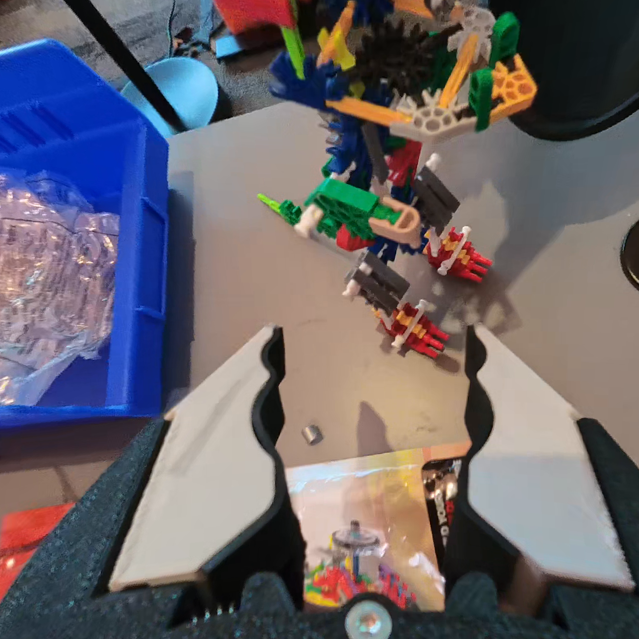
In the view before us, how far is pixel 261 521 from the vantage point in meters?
0.07

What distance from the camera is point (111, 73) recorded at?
1.67 m

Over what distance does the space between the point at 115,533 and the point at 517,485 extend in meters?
0.07

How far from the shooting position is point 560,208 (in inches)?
9.76

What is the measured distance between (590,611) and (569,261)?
0.23m

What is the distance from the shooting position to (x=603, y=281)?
0.22m

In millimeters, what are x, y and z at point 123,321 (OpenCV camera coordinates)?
(-112, 5, 255)

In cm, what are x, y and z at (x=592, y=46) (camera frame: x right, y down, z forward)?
(13.3, -13.0, 19.3)

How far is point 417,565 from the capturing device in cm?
19.4

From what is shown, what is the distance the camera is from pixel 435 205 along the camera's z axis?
0.17 m

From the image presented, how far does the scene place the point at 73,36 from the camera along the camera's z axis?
1804 mm

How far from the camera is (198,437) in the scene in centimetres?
8.8

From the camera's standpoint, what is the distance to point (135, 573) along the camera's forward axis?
61mm

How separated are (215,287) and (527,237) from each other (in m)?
0.22

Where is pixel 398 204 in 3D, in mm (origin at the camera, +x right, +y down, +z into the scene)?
(25, -34, 124)
